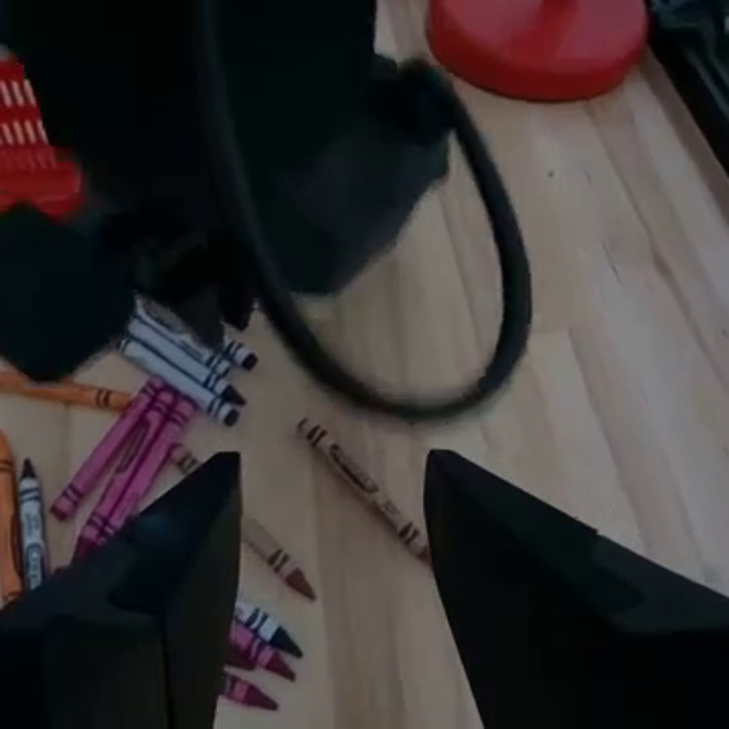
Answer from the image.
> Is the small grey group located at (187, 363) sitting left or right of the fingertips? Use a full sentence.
With the gripper as reference, the small grey group located at (187, 363) sits to the left.
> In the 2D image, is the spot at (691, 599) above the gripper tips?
No.
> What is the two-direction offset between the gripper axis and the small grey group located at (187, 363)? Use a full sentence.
The sideways and vertical offset from the gripper's axis to the small grey group located at (187, 363) is 0.054 m to the left and 0.058 m down.
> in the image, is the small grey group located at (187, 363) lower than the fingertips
No.
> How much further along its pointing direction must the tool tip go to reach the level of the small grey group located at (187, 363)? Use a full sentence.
The approach-axis offset between the TCP and the small grey group located at (187, 363) is 0.212 m.
